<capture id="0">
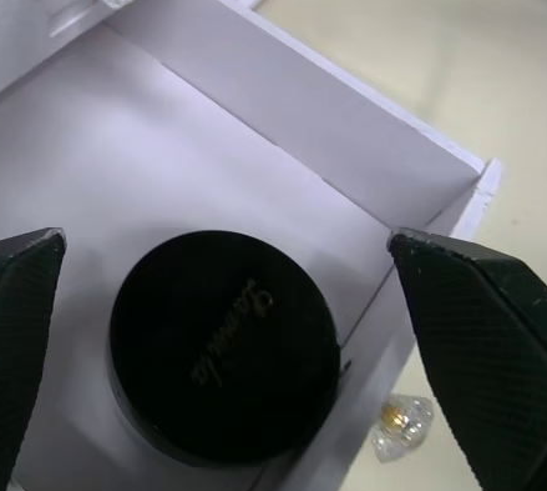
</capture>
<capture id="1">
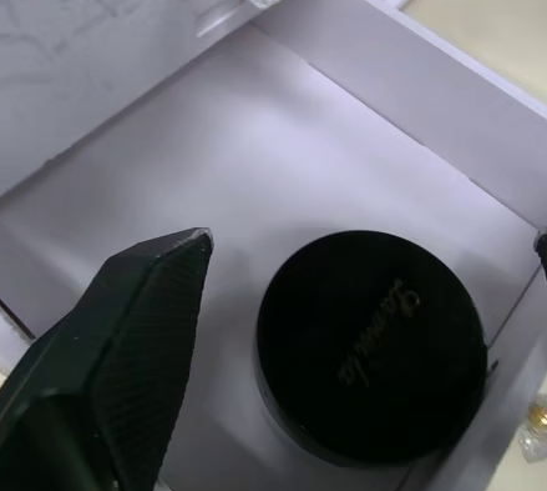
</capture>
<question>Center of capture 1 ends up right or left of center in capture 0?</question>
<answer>Left</answer>
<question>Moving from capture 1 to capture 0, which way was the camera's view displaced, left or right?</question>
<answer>Right</answer>
